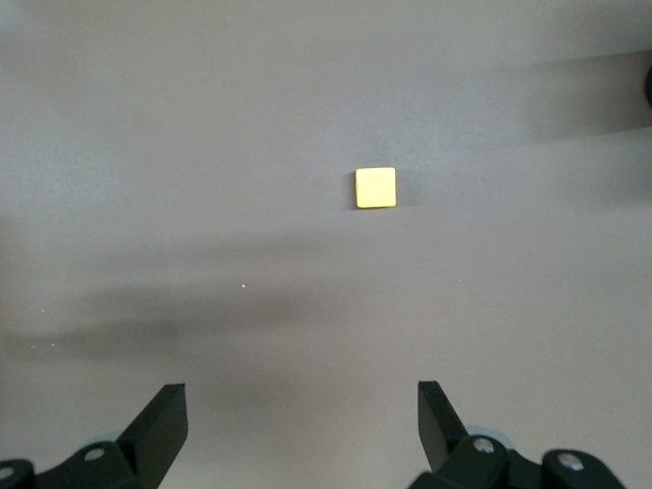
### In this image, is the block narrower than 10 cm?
Yes.

